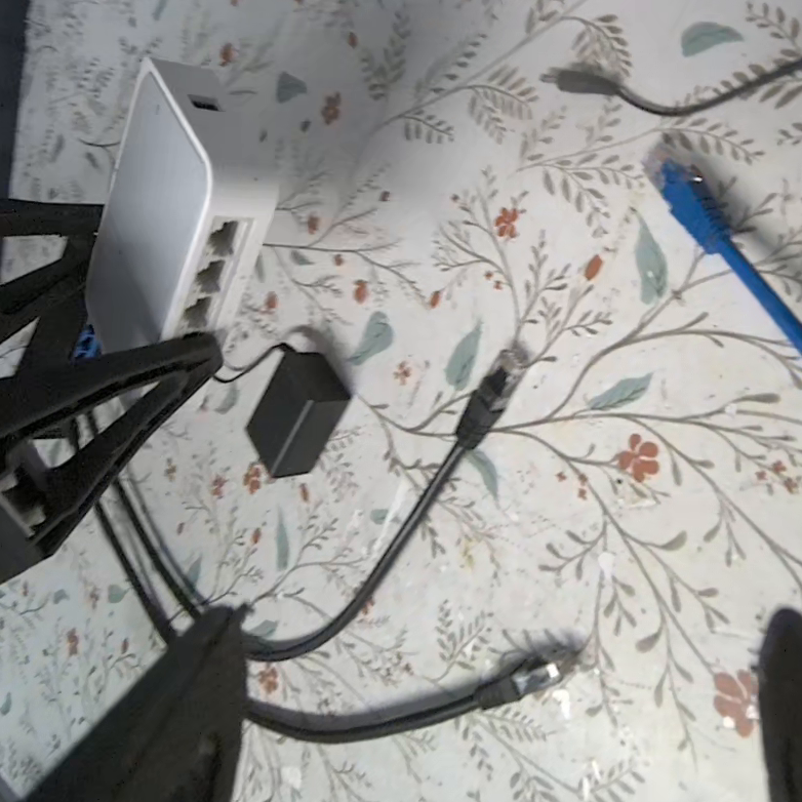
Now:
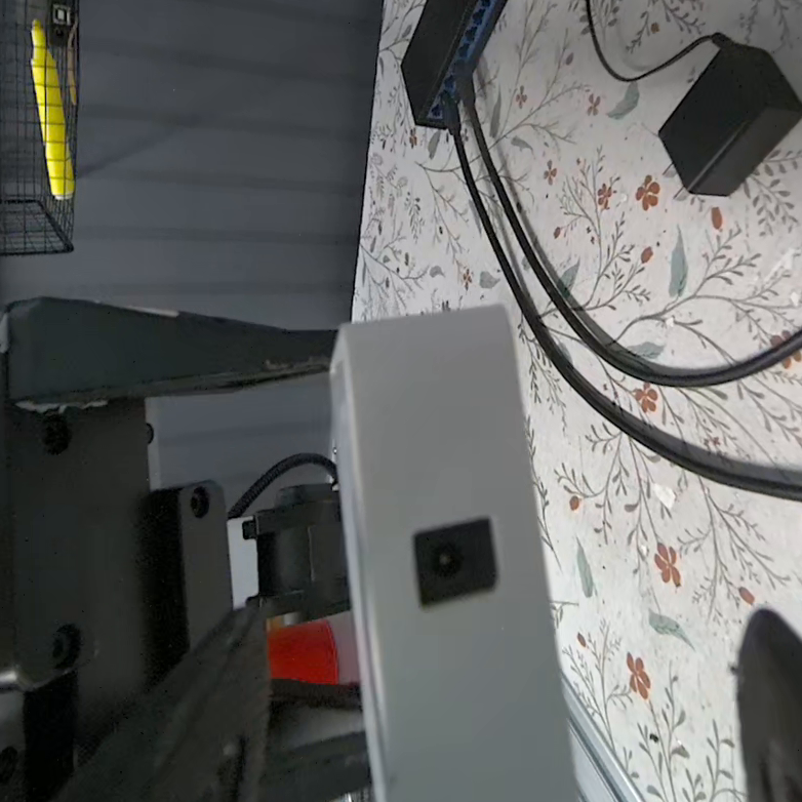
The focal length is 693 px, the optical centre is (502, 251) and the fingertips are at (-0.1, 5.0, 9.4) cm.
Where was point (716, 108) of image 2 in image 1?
[282, 404]
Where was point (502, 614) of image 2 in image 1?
out of view
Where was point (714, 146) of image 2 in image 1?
[285, 433]
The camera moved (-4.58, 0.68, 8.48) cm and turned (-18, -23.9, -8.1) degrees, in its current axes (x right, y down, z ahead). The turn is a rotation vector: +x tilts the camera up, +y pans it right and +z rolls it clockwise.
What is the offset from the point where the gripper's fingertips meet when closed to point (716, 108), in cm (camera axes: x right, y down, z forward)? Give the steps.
Same point in image 1: (282, 404)
Lens distortion: small
Corrected for the turn = (282, 404) rotated by (18, 23.9, 8.1) degrees = (578, 169)
Parallax in x = 578 − 716 = -138 px
Pixels from centre = 578 − 502 = 76 px
Depth = (focal length × move right − pixels from centre × move ahead) / parallax = (693 × (-4.58) − 76 × 8.48) / (-138) = (-3173.94 − 644.48) / (-138) = -3818.42 / (-138) = 27.7 cm
Right of the camera ≈ 8.6 cm
Down from the camera ≈ -5.3 cm
From the fingertips = (right, down, depth) − fingertips = (8.6, -5.3, 27.7) − (-0.1, 5.0, 9.4) = (8.7, -10.3, 18.3) cm
Between the fingers? no
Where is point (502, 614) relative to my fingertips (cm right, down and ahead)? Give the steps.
Same point in image 1: out of view, so can't triangulate
Depth by eye ≈ 8.3 cm
Right of the camera ≈ 0.0 cm
Down from the camera ≈ 4.1 cm
From the fingertips = (right, down, depth) − fingertips = (0.0, 4.1, 8.3) − (-0.1, 5.0, 9.4) = (0.1, -0.9, -1.1) cm
Between the fingers? maybe
